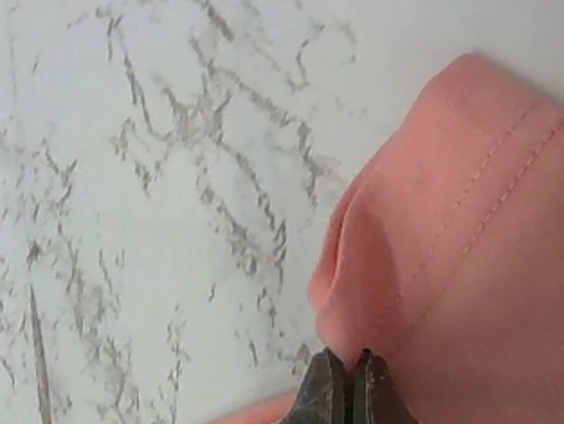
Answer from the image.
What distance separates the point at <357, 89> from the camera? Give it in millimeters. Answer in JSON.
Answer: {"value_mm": 159}
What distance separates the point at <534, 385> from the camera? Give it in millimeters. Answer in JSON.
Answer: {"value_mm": 131}
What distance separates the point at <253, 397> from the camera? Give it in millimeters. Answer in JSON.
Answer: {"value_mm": 164}
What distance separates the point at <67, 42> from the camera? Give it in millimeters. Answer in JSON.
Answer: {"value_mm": 203}
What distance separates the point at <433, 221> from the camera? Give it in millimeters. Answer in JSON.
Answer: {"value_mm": 143}
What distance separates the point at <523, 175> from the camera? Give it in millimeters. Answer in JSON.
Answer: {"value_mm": 135}
